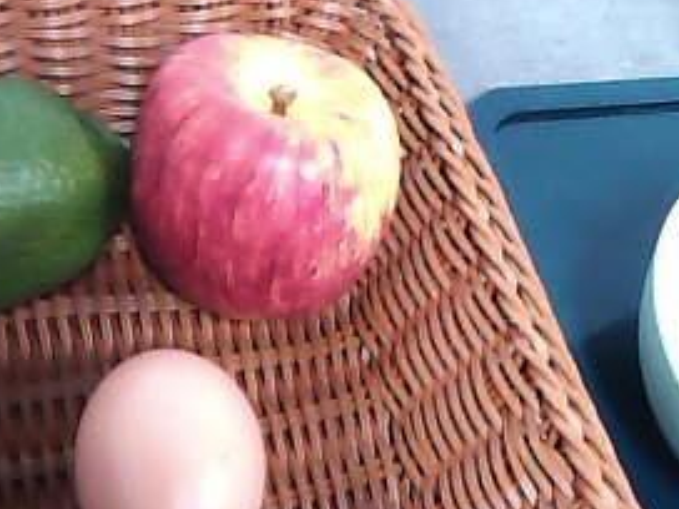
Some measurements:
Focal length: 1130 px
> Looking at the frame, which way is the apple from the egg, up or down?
up
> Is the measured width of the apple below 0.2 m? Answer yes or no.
Yes.
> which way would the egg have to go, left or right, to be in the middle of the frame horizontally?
right
